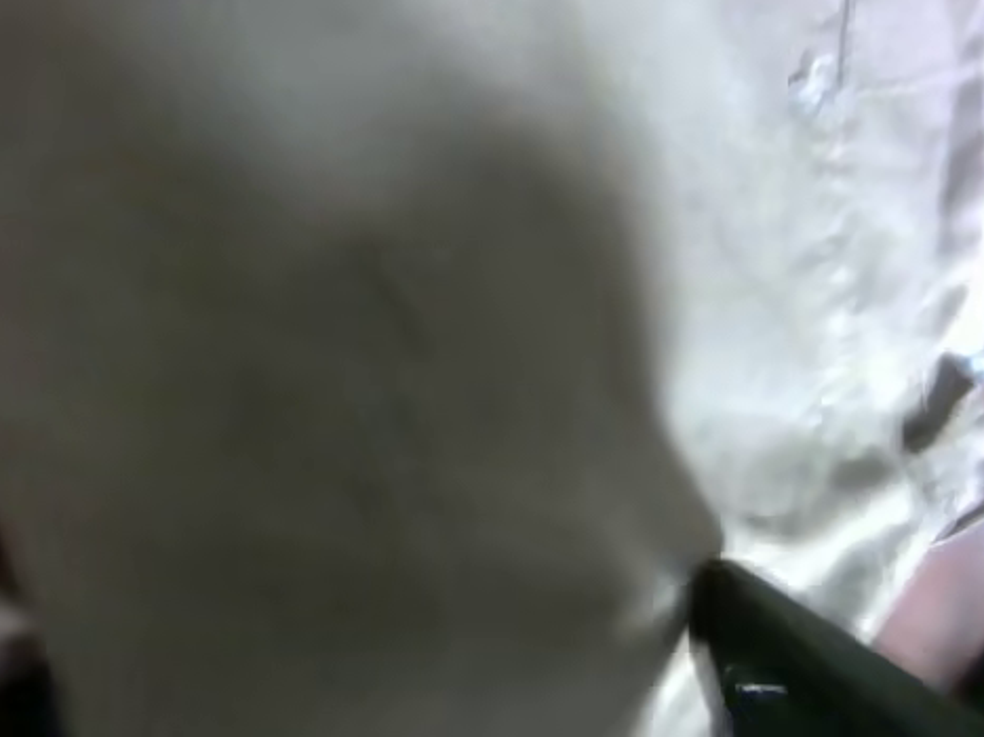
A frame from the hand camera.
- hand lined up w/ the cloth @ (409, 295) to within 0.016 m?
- No.
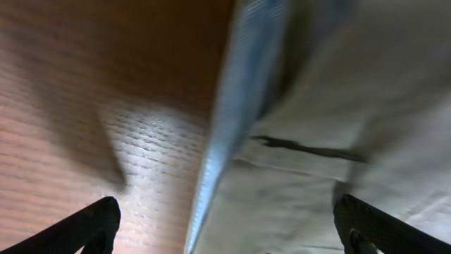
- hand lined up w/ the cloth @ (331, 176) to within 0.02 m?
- No.
